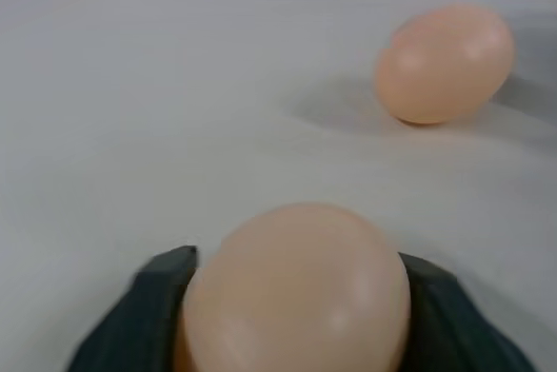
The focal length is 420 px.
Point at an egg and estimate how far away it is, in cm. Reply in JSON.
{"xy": [295, 318], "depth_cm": 6.8}
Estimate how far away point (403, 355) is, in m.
0.076
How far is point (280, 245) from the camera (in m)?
0.077
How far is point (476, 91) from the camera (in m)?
0.138
